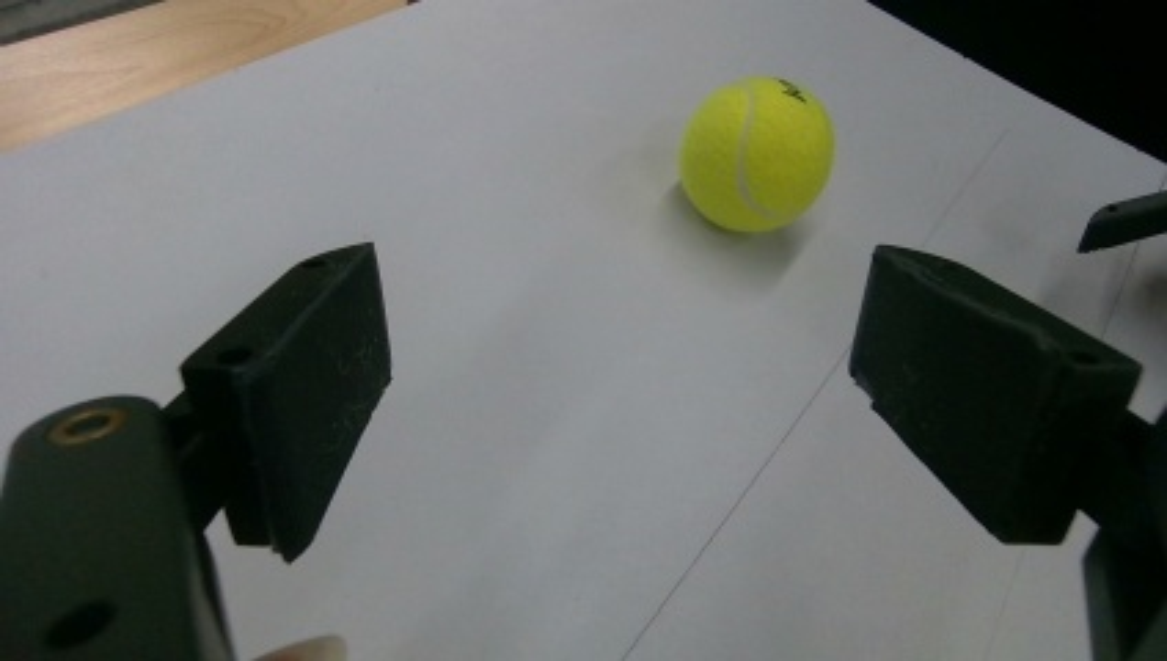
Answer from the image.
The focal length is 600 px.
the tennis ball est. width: 2.4 inches
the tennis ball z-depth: 9.3 inches
